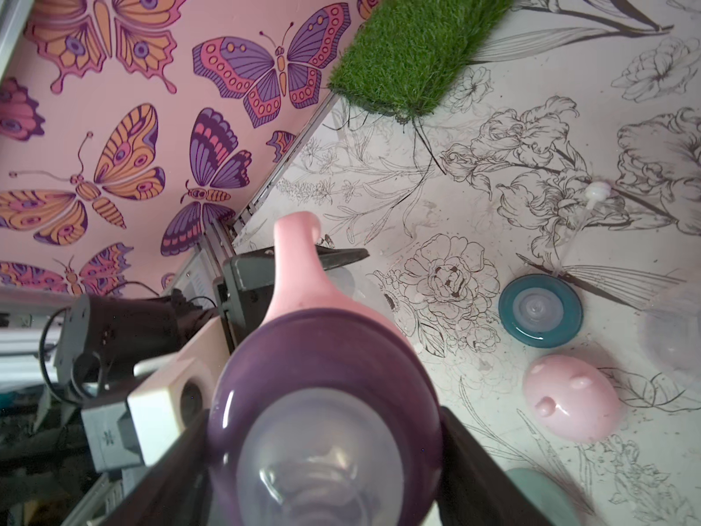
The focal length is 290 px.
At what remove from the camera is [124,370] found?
0.585ft

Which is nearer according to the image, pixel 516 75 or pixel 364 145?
pixel 516 75

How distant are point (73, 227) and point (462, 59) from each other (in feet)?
2.248

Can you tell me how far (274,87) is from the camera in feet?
1.795

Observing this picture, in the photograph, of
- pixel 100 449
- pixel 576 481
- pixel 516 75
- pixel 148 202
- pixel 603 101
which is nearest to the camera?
pixel 100 449

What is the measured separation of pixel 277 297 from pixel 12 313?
0.733m

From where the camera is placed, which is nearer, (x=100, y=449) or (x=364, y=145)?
(x=100, y=449)

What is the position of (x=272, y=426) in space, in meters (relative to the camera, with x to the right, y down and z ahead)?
(-0.019, 0.036, 0.069)

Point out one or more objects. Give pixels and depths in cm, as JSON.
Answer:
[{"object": "collar", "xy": [301, 351], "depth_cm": 7.4}]

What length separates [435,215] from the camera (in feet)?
1.318

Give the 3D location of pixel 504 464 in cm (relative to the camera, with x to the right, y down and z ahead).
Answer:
(15.0, 18.6, 31.2)

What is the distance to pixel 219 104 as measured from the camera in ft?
1.665

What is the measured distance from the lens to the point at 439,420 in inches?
3.59

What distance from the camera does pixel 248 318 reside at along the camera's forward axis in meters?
0.181

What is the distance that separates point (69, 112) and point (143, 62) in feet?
0.421

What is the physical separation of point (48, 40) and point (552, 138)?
24.74 inches

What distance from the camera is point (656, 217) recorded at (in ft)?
0.978

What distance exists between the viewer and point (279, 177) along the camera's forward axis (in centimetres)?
59.9
